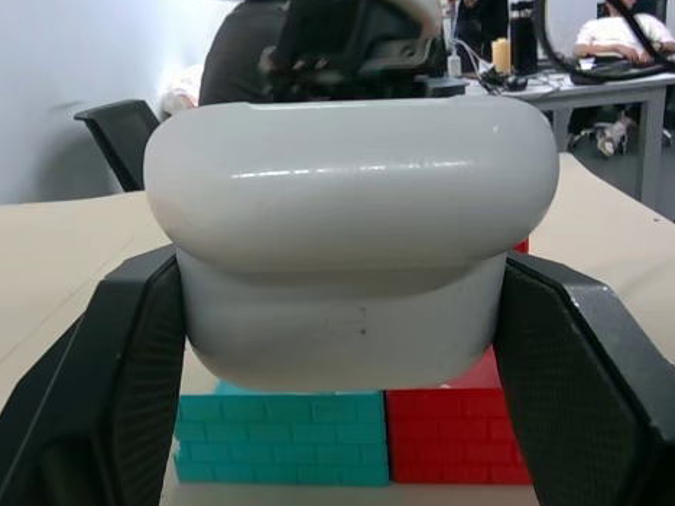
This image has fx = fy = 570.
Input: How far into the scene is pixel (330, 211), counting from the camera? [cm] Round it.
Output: about 7 centimeters
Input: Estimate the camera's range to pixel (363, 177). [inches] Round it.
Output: about 3 inches
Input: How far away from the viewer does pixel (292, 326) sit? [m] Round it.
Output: about 0.09 meters
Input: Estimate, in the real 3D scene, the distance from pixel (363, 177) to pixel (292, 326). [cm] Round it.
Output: about 3 centimeters
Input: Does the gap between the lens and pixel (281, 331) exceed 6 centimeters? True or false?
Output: true
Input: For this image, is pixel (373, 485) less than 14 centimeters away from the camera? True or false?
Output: false
